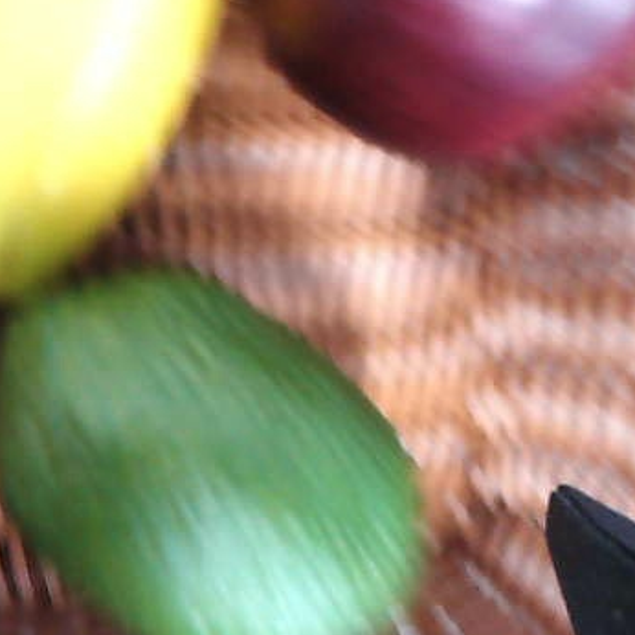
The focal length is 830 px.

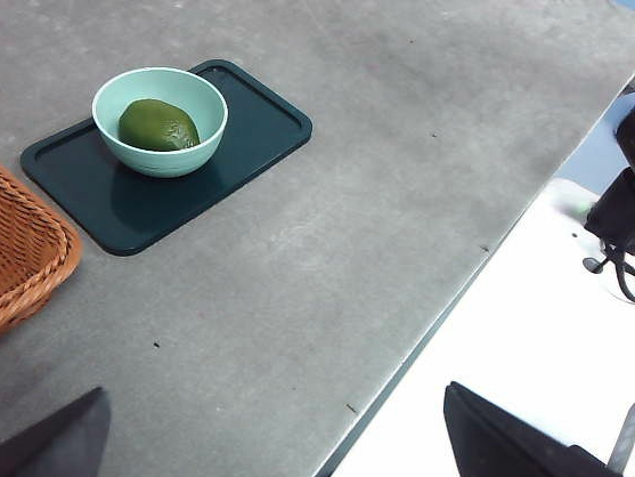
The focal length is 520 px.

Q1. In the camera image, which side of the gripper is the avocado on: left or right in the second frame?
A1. left

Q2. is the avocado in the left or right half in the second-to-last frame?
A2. left

